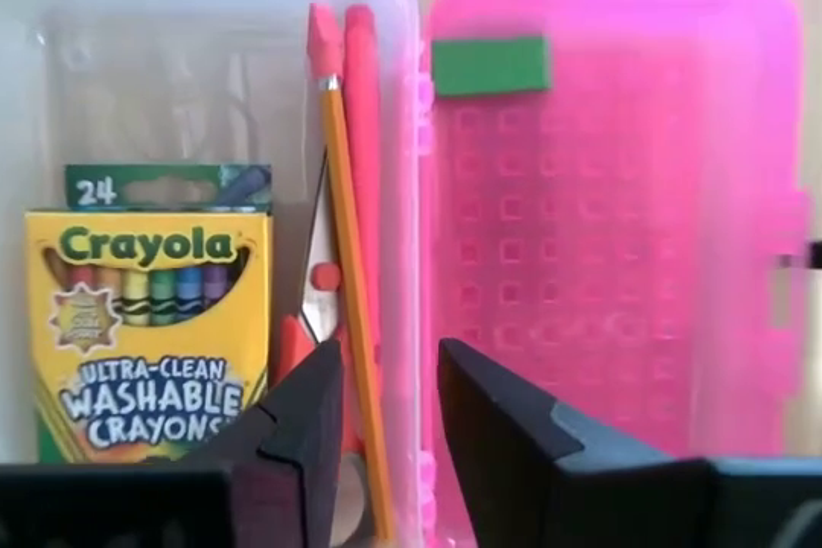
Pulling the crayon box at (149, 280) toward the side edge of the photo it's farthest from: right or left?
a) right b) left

a)

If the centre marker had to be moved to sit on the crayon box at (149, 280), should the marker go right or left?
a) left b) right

a)

